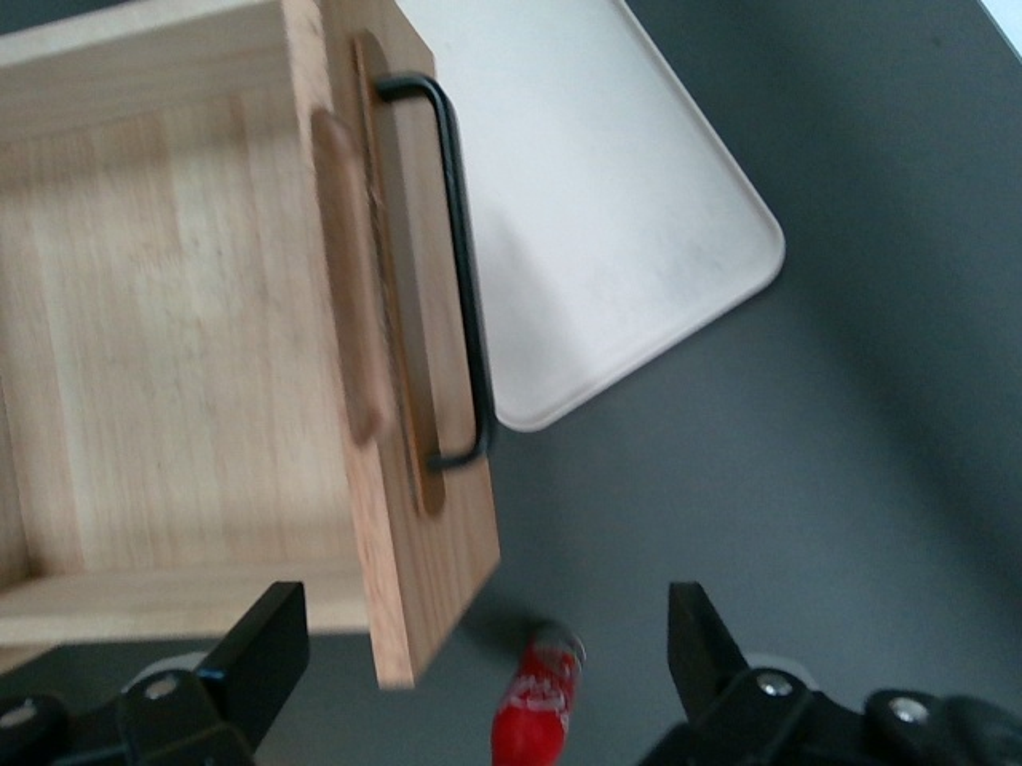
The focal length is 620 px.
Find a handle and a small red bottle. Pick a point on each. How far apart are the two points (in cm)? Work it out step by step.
Handle: at (395, 86), depth ≈ 24.8 cm
Small red bottle: at (534, 714), depth ≈ 42.6 cm
Offset in the image plane ≈ 35.6 cm
Depth offset = 42.6 − 24.8 = 17.8 cm
Distance = √(offset in the image plane² + depth offset²) = √(35.6² + 17.8²) = 39.8 cm
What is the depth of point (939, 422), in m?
0.46
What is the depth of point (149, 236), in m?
0.35
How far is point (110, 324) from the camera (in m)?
0.36
